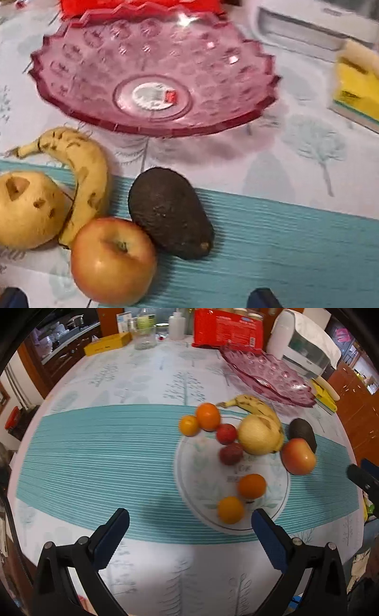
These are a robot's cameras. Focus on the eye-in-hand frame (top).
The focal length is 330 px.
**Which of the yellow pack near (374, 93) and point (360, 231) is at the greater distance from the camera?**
The yellow pack near (374, 93).

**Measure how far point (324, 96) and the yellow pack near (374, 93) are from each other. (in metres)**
0.084 meters.

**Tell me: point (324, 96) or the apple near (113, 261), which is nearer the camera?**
The apple near (113, 261).

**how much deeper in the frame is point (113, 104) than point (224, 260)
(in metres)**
0.110 meters.

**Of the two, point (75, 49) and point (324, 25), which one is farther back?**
Point (324, 25).

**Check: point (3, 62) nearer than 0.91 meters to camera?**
Yes.

